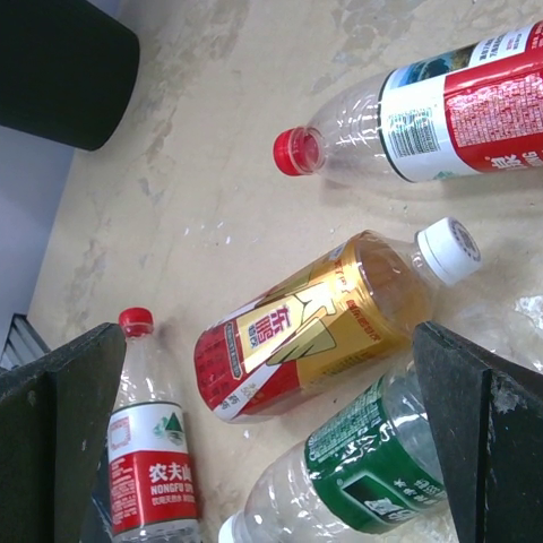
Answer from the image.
To bring the green label at (375,489) toward the red-and-white label at (152,472), should the gripper drag it leftward in the image?

yes

Bucketing x into two bins where bin 0 is the left half, which does the red-and-white label at (152,472) fall in, column 1 or column 0?

column 0

Looking from the bottom of the picture upward, is the red cap at (294,144) seen later than the red-and-white label at (152,472)?

yes

